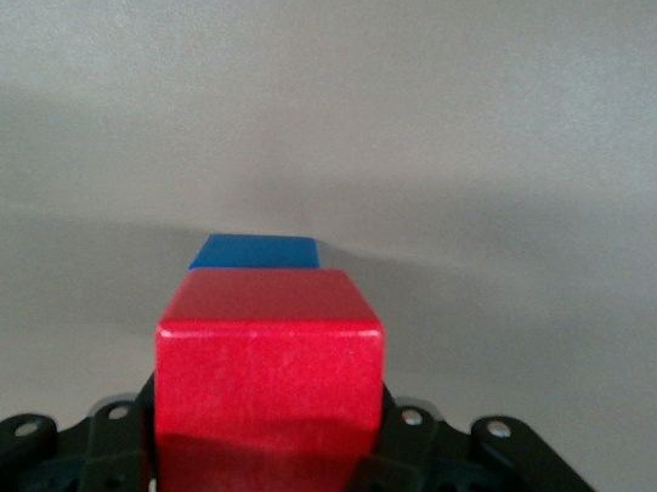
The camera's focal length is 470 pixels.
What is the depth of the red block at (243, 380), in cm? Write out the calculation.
Physical span ≈ 5.1 cm
Edge pixels: (156, 380), (381, 380)
Span in pixels = 381 - 156 = 225 px
Distance = focal length * physical span / span in pixels = 470 * 5.1 / 225 = 10.7 cm
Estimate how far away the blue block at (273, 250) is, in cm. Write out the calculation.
Physical span ≈ 4.9 cm
Edge pixels: (199, 252), (317, 250)
Span in pixels = sqrt((317 - 199)^2 + (252 - 250)^2) = 118 px
Distance = focal length * physical span / span in pixels = 470 * 4.9 / 118 = 19.5 cm
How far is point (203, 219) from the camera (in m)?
0.215
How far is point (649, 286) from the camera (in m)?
0.223
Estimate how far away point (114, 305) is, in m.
0.223
